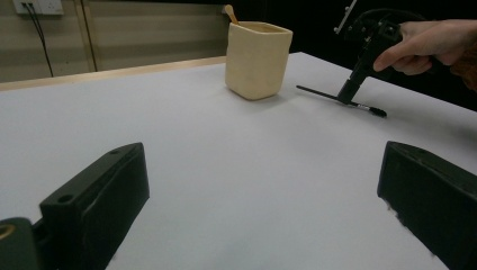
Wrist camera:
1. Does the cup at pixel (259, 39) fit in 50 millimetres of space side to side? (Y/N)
N
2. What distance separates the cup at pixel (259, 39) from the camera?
35.0 centimetres
